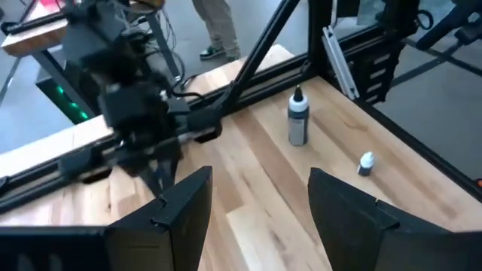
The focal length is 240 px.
In the left-right direction, the tiny white-capped bottle seen at (367, 161) is displaced from the claw by 0.172 m to the right.
Along where the gripper points, the separation between its tips and the tiny white-capped bottle seen at (367, 161) is 0.229 m.
